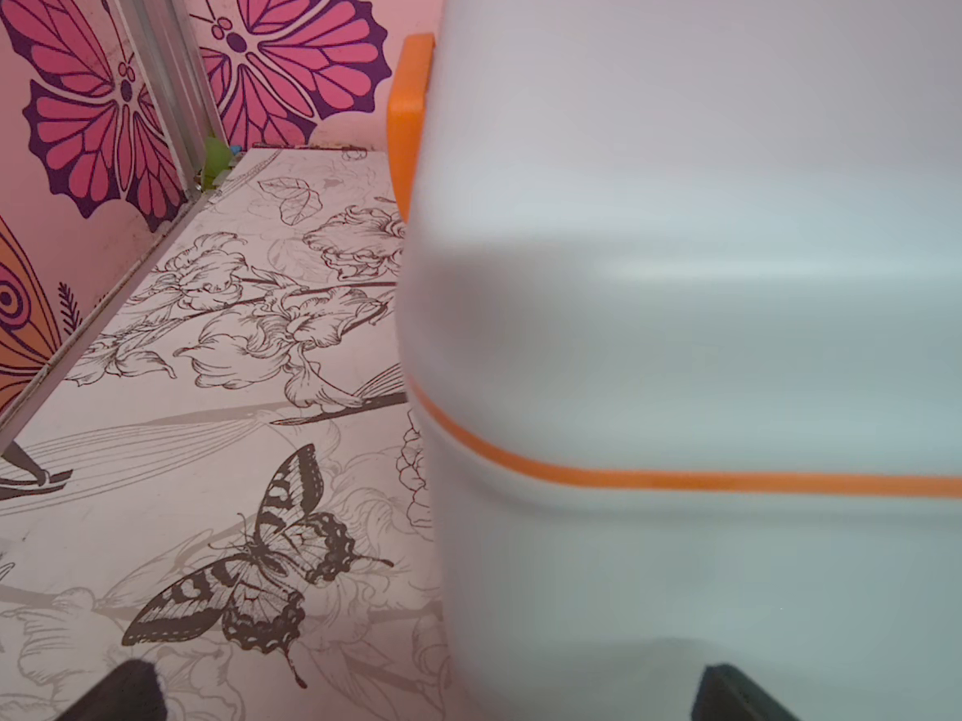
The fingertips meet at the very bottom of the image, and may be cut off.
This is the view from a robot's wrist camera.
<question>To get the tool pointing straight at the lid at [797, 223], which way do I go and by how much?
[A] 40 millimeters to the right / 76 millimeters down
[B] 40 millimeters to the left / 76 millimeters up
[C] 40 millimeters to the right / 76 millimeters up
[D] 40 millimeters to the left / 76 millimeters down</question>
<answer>[C] 40 millimeters to the right / 76 millimeters up</answer>
